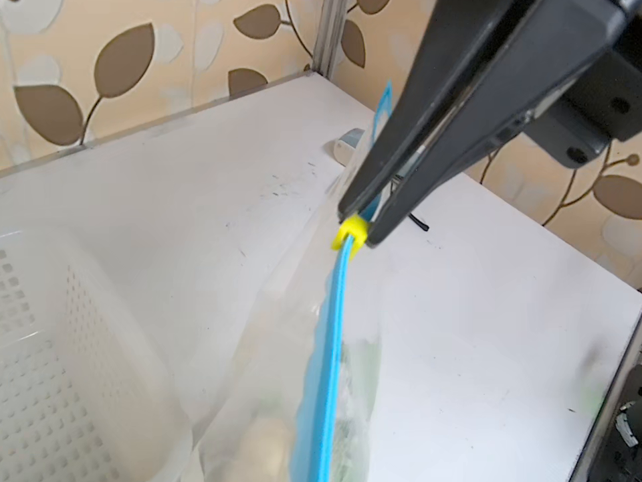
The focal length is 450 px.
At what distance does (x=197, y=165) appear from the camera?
0.667 meters

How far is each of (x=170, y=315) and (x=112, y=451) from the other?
0.145 meters

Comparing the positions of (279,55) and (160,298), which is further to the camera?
(279,55)

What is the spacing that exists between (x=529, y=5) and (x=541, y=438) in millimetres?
471

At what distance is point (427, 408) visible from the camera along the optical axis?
0.468 m

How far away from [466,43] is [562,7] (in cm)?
2.3

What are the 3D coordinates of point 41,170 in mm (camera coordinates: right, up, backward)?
(-365, 83, -593)

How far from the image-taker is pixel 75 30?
1.932 feet

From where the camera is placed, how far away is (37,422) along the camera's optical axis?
1.234 feet

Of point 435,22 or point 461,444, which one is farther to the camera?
point 461,444

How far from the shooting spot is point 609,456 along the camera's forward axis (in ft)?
1.506

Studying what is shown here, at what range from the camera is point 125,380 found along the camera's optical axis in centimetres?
34.3

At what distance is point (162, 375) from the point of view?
0.326m

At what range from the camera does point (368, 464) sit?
41.1 centimetres

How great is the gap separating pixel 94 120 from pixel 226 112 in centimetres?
20.5

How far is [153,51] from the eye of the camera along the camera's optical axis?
2.253ft

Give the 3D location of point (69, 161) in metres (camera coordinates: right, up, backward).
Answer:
(-0.340, 0.097, -0.614)

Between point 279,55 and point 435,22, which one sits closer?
point 435,22

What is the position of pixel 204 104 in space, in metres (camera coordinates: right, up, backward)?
(-0.205, 0.219, -0.809)

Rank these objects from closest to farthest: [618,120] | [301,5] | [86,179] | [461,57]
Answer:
1. [461,57]
2. [618,120]
3. [86,179]
4. [301,5]

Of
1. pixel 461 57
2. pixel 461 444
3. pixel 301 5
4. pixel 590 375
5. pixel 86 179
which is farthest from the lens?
pixel 301 5

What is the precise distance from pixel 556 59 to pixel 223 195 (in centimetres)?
55.2

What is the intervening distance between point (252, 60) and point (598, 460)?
0.773 m
